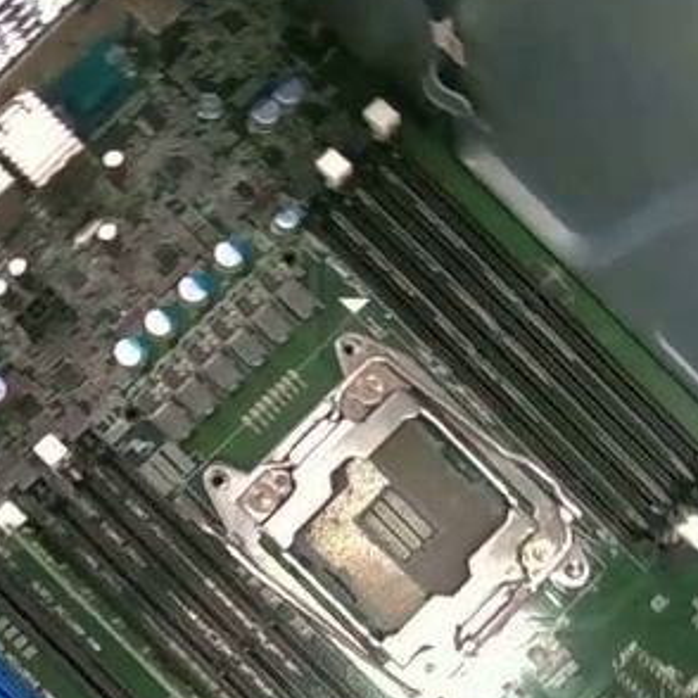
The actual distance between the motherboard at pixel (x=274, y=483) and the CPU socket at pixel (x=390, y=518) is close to 0.04 metres.
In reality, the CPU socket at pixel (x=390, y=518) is 0.08 metres wide.
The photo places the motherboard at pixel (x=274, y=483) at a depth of 0.28 metres.
